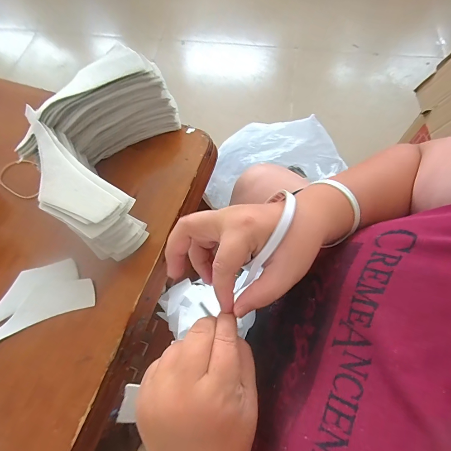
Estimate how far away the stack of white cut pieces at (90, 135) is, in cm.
43.0
